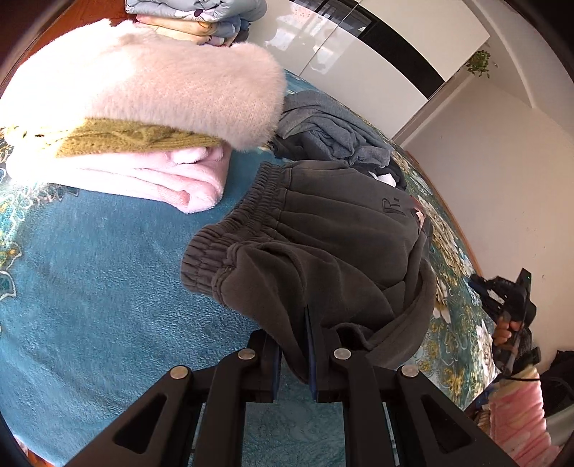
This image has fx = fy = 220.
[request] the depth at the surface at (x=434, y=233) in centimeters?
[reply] 62.7 cm
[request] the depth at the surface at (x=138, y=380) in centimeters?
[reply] 11.1 cm
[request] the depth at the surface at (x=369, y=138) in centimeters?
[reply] 39.7 cm
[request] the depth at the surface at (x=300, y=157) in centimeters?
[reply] 38.7 cm
